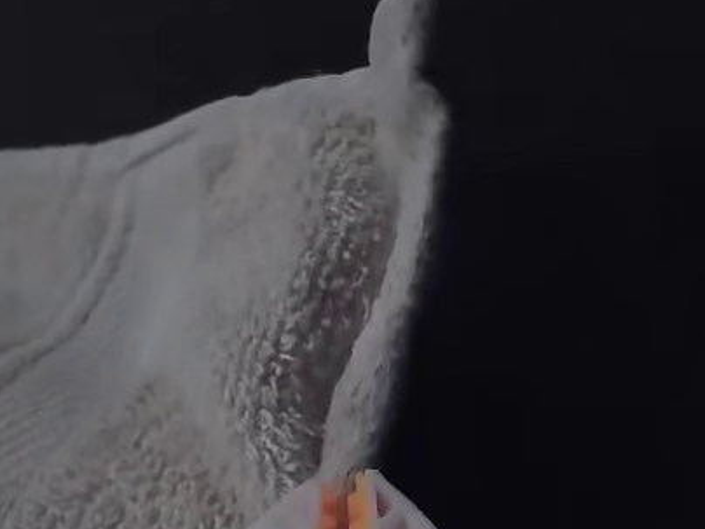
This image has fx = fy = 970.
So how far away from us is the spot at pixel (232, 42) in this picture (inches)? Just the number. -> 10
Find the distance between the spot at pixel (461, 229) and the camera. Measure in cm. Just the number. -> 21
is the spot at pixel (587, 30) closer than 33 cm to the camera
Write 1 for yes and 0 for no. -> 1
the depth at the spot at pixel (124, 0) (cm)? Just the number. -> 27
